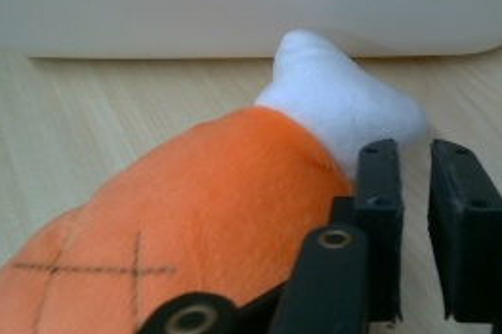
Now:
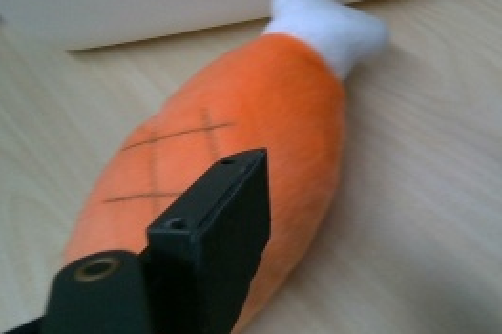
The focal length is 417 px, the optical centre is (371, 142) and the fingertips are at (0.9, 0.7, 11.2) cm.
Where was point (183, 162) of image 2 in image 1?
[82, 328]
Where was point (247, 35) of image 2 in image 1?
[246, 75]
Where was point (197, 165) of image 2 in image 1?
out of view
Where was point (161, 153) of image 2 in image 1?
[55, 301]
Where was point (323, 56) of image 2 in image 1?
[332, 154]
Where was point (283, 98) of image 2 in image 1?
[260, 230]
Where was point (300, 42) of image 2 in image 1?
[303, 131]
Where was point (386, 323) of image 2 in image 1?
out of view
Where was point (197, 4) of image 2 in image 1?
[186, 33]
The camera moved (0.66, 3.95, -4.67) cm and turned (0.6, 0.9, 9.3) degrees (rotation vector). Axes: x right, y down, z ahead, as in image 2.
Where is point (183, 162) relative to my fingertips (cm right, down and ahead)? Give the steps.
Match in image 1: (82, 328)
Lens distortion: small
Without the rotation = (82, 328) rotated by (-0.6, -0.9, -9.3) degrees = (106, 381)
Parallax in y = 381 − 162 = 219 px
Pixels from centre = 381 − 142 = 239 px
Depth = (focal length × move down − pixels from centre × move ahead) ÷ parallax = (417 × 3.95 − 239 × (-4.67)) ÷ 219 = (1647.15 − (-1116.13)) ÷ 219 = 2763.28 ÷ 219 = 12.6 cm
Right of the camera = (x − centre x) × depth ÷ focal length = (183 − 371) × 12.6 ÷ 417 = -5.7 cm
Down from the camera = (y − centre y) × depth ÷ focal length = (162 − 142) × 12.6 ÷ 417 = 0.6 cm
Offset = (right, down, depth) − fingertips = (-5.7, 0.6, 12.6) − (0.9, 0.7, 11.2) = (-6.6, -0.1, 1.4) cm
Between the fingers? no
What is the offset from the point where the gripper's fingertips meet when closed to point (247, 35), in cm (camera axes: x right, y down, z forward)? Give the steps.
Match in image 1: (246, 75)
Lens distortion: small
Without the rotation = (246, 75) rotated by (-0.6, -0.9, -9.3) degrees = (230, 101)
Parallax in y = 101 − 35 = 66 px
Pixels from centre = 101 − 142 = -41 px
Depth = (focal length × move down − pixels from centre × move ahead) ÷ parallax = (417 × 3.95 − (-41) × (-4.67)) ÷ 66 = (1647.15 − 191.47) ÷ 66 = 1455.68 ÷ 66 = 22.1 cm
Right of the camera = (x − centre x) × depth ÷ focal length = (247 − 371) × 22.1 ÷ 417 = -6.6 cm
Down from the camera = (y − centre y) × depth ÷ focal length = (35 − 142) × 22.1 ÷ 417 = -5.7 cm
Offset = (right, down, depth) − fingertips = (-6.6, -5.7, 22.1) − (0.9, 0.7, 11.2) = (-7.5, -6.4, 10.9) cm
Between the fingers? no
